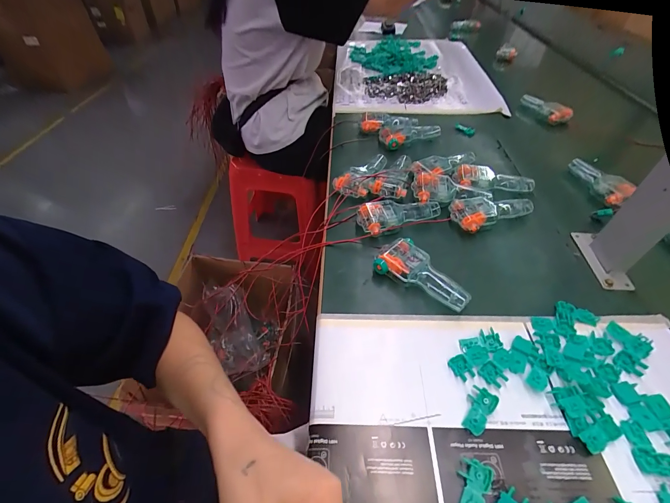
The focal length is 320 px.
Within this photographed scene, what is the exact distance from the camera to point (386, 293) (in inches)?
16.16

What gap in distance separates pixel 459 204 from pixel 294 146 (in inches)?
21.89

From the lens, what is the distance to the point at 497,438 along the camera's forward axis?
0.964ft

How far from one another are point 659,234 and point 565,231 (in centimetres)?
11.2

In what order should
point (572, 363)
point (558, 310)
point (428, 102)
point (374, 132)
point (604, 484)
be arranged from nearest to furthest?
point (604, 484) < point (572, 363) < point (558, 310) < point (374, 132) < point (428, 102)

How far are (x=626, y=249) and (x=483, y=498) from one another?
342mm

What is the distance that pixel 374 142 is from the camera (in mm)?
661

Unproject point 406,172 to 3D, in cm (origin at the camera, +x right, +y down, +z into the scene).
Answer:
(12.3, -13.6, 54.9)

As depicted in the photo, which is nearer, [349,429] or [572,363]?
[349,429]

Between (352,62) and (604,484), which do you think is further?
(352,62)

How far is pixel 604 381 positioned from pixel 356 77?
88.2 cm

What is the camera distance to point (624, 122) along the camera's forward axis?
1.158 meters

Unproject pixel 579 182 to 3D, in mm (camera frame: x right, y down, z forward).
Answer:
(451, -127, 590)

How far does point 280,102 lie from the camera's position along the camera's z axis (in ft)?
2.873

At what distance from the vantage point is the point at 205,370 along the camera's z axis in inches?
10.92

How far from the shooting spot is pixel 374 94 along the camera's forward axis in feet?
2.751

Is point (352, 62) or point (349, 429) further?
point (352, 62)

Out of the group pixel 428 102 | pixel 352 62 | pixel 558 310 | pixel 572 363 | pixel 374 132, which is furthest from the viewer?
pixel 352 62

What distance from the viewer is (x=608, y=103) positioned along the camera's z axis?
1.106 meters

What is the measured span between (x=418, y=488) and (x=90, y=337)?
0.289 meters

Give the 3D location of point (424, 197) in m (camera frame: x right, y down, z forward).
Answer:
(0.140, -0.085, 0.501)

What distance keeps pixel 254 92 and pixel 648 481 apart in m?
0.929

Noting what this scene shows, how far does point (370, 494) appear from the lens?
0.875ft
